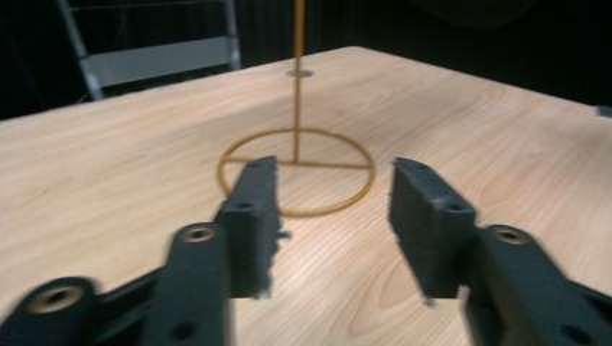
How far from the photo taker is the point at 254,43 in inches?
93.71

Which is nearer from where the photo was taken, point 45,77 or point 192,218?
point 192,218

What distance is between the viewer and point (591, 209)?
277mm

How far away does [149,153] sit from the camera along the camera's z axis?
0.343m

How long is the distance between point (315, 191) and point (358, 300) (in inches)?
4.58

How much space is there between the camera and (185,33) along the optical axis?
1.859 m

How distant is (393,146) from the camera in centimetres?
36.4

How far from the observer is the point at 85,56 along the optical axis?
1389mm

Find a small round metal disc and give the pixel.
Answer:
[303,74]

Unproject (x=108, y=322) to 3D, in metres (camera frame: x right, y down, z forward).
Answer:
(-0.038, 0.029, 0.061)

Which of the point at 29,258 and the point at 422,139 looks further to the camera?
the point at 422,139

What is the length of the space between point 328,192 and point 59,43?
1.790 metres

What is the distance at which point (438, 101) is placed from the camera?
48.1 centimetres

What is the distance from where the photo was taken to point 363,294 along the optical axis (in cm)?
20.4

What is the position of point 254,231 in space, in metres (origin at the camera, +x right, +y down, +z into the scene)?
(-0.013, 0.014, 0.077)

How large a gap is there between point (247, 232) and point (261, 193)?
0.46 inches

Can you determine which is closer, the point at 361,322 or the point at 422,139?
the point at 361,322

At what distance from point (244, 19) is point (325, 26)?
3.018 ft
